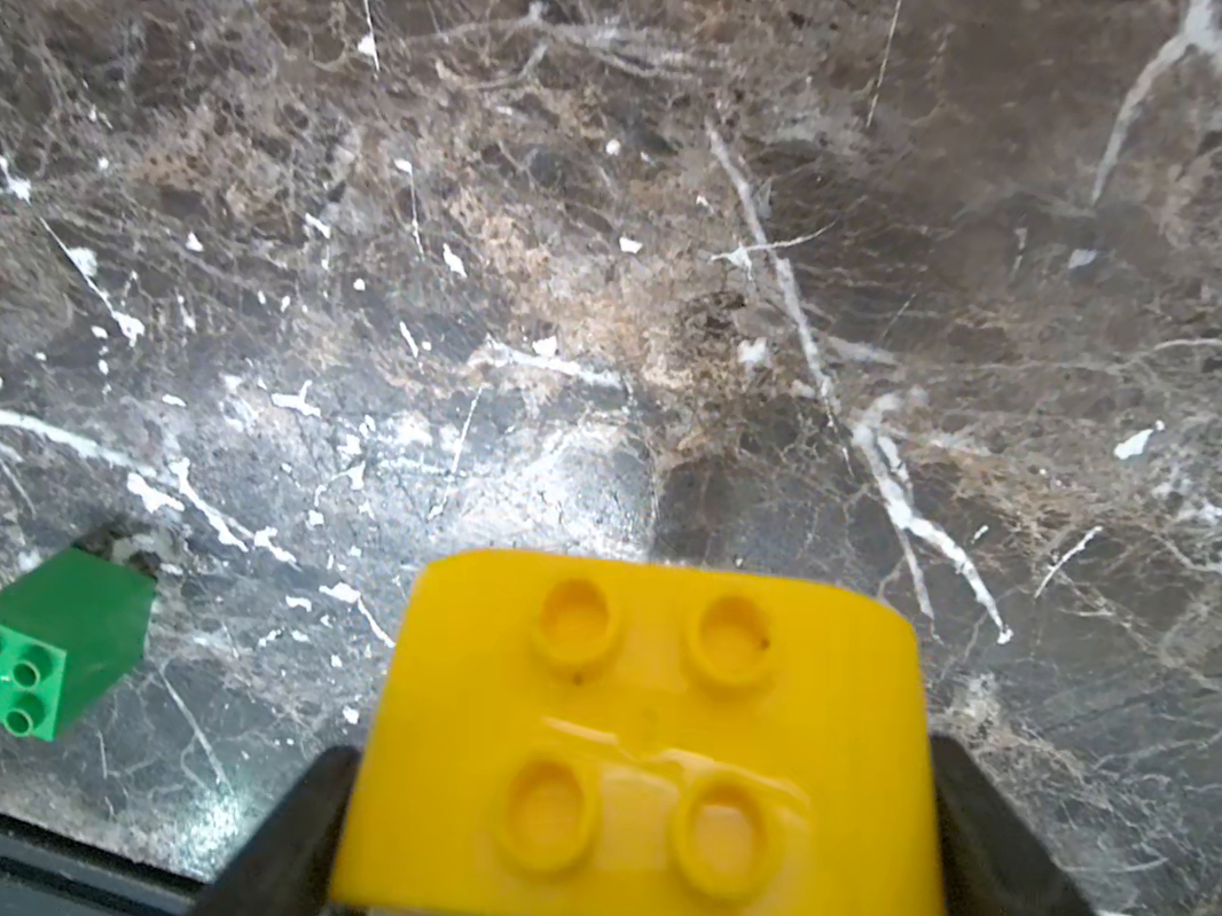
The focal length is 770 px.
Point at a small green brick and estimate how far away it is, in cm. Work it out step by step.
Position in the image: (56, 632)
Opposite edges: (4, 588), (99, 695)
Apparent size = √((99 − 4)² + (695 − 588)²) = 143 px
Real size ≈ 4.2 cm
Depth = focal length × real size ÷ apparent size = 770 × 4.2 ÷ 143 = 22.6 cm
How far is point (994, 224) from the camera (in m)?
0.214
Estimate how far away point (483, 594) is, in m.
0.083
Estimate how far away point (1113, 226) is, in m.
0.211
